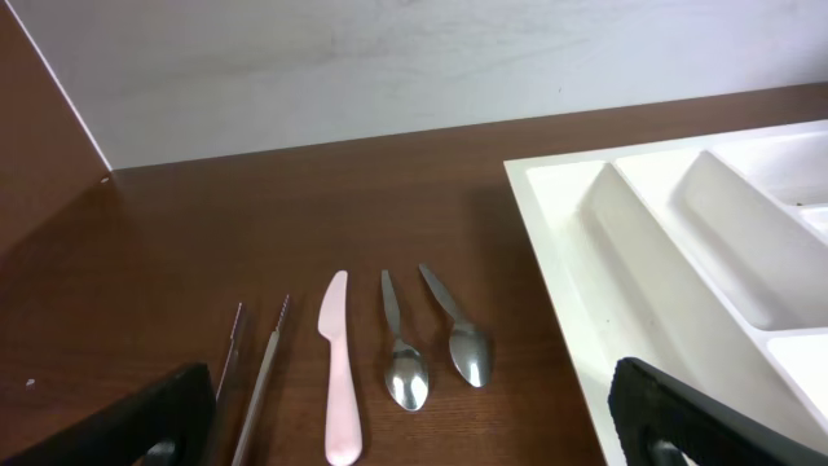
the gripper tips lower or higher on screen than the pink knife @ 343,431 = Higher.
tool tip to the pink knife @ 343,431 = 0.182 meters.
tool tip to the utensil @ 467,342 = 0.194 meters.
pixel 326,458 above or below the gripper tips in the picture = Below.
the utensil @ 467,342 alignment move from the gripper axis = 0.036 meters right, 0.117 meters down.
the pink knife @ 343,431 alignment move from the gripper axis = 0.042 meters left, 0.144 meters down.
